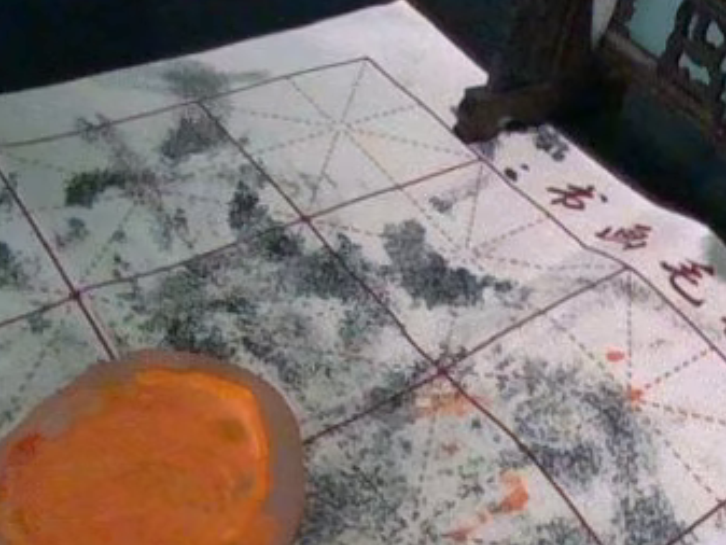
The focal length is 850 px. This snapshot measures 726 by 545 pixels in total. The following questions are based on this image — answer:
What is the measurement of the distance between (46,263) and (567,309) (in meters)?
0.20

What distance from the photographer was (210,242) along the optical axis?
35.9 centimetres

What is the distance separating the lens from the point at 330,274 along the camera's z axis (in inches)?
13.78

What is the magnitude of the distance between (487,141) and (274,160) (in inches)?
4.18

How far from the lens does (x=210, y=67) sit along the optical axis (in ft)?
1.49

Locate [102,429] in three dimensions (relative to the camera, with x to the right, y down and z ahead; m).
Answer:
(-0.081, 0.049, 0.270)

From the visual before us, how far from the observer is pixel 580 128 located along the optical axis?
1.444 feet

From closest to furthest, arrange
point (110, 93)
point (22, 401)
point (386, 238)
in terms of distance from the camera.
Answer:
1. point (22, 401)
2. point (386, 238)
3. point (110, 93)

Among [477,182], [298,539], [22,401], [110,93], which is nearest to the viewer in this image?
[298,539]

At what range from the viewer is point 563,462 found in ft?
0.93

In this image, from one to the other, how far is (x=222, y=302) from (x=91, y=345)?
50 millimetres

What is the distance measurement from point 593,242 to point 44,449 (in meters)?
0.24

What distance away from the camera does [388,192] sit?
39.1 centimetres

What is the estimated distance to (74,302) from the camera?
0.33 metres

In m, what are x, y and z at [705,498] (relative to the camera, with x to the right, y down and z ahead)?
(0.119, 0.078, 0.278)

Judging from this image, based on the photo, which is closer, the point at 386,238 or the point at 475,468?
the point at 475,468

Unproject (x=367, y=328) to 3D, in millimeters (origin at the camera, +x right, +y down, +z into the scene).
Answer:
(2, 22, 329)

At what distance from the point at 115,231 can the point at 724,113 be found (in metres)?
0.25

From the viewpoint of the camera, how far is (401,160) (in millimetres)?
409

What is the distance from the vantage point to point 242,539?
0.24 m

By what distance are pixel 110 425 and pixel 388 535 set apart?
3.70 inches

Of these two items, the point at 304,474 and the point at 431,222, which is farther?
the point at 431,222
